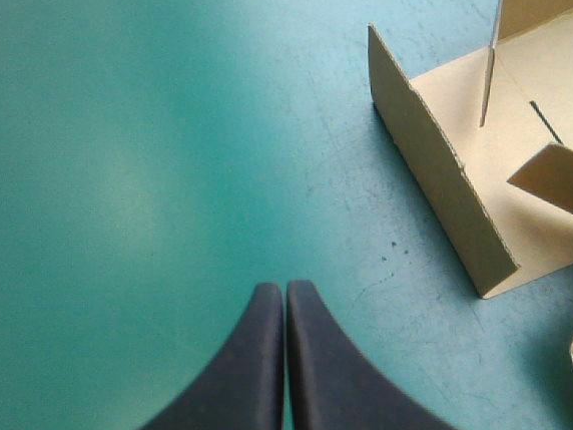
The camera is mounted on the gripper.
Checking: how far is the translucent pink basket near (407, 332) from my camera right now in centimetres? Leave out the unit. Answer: can't see any translucent pink basket
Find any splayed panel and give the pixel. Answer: (442, 183)
